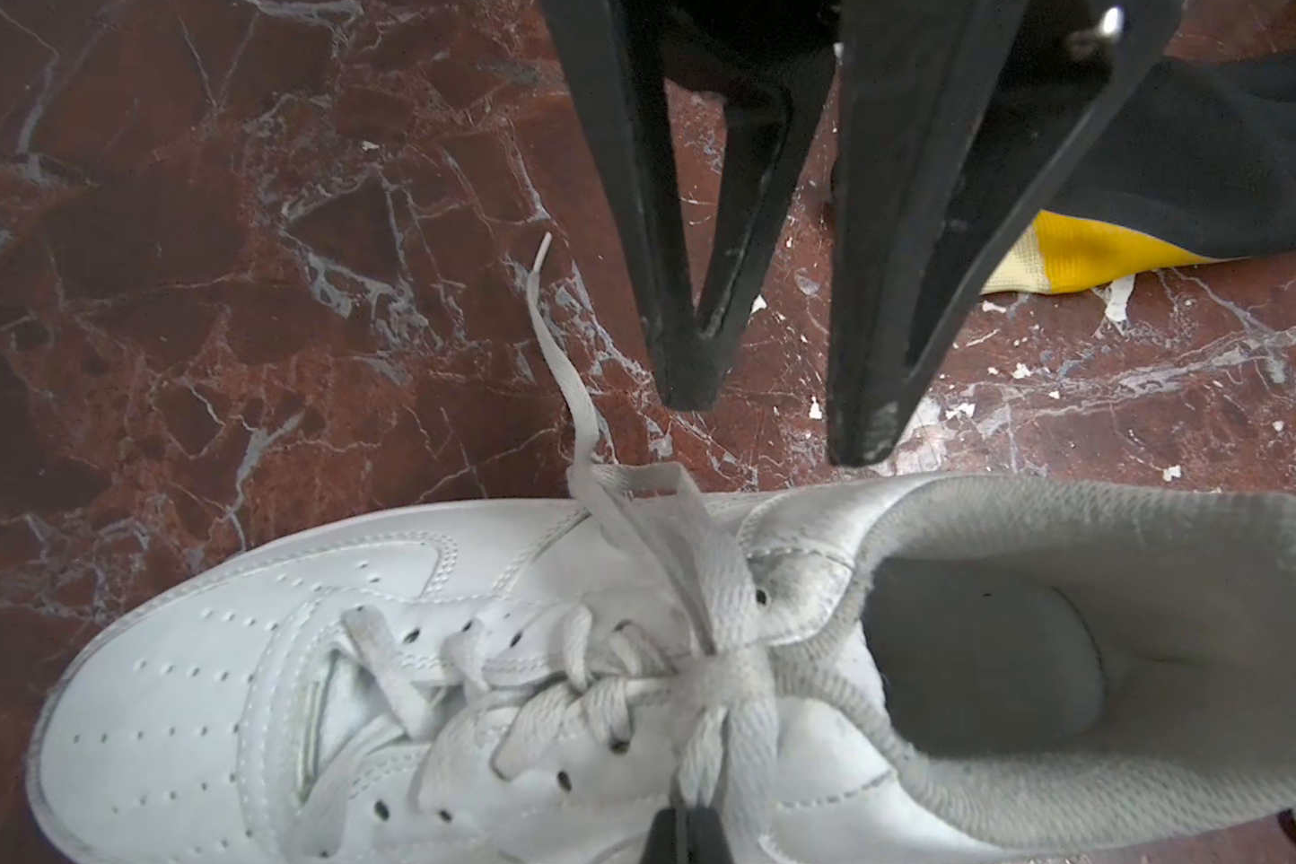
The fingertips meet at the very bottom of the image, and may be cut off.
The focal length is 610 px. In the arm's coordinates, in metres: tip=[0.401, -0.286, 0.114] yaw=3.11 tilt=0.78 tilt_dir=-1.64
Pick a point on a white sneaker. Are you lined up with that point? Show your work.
White sneaker: pixel (205, 708)
Spot straight below the gripper: (672, 776)
Gap right in the picture ≈ -0.103 m
Gap up in the picture ≈ 0.019 m
Picture right, in the arm's axes = (cos(yaw), sin(yaw)) = (cos(3.11), sin(3.11)) = (-1.000, 0.032)
Picture up, in the arm's axes = (-sin(yaw), cos(yaw)) = (-0.032, -1.000)
Move = gap right * picture right + gap up * picture up = -0.103 * (-1.000, 0.032) + 0.019 * (-0.032, -1.000) = (0.102, -0.022) m
Goal = tip + move = (0.401, -0.286) + (0.102, -0.022) = (0.503, -0.308) m
Distance to move = sqrt(0.102^2 + (-0.022)^2) = 0.104 m
Lined up (within 0.02 m)? 0.104 >= 0.02, so no
